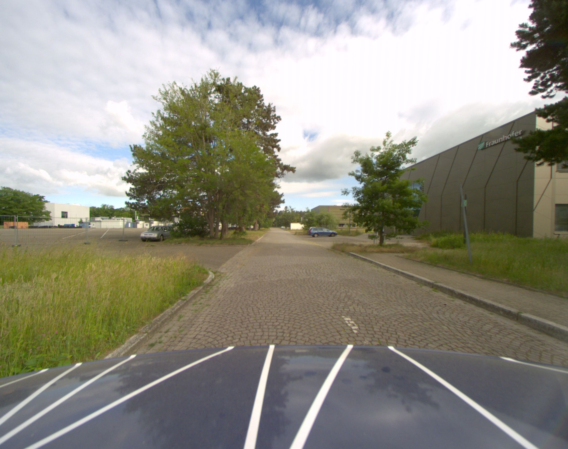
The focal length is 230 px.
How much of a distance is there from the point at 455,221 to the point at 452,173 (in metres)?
5.26

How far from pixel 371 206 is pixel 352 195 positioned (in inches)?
57.6

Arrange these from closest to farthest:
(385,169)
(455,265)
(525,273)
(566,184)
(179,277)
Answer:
(179,277) → (525,273) → (455,265) → (385,169) → (566,184)

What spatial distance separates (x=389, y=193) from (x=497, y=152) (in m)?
14.3

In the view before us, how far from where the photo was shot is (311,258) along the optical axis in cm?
1191

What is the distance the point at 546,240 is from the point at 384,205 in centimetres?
1300

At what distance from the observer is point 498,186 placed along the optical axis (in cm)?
2116

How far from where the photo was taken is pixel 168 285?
17.2ft

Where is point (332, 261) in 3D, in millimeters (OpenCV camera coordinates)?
(2240, 1772, 11036)

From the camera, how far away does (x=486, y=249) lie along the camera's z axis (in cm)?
1396

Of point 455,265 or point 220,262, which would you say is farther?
point 220,262

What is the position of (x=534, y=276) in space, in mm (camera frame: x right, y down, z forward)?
(6512, 1368, 6365)

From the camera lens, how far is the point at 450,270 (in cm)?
815

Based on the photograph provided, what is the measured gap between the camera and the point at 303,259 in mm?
11328

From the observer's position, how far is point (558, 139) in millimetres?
8536

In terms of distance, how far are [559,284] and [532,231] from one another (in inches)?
684

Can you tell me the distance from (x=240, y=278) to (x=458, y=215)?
88.1ft

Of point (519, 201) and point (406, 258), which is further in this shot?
point (519, 201)

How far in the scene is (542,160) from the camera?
29.8 feet

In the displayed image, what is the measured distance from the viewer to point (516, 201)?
19.5m

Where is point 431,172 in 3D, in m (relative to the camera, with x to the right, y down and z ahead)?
(17.96, -6.34, 29.50)

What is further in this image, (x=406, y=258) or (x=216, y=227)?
(x=216, y=227)

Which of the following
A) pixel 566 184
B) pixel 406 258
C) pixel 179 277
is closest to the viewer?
pixel 179 277
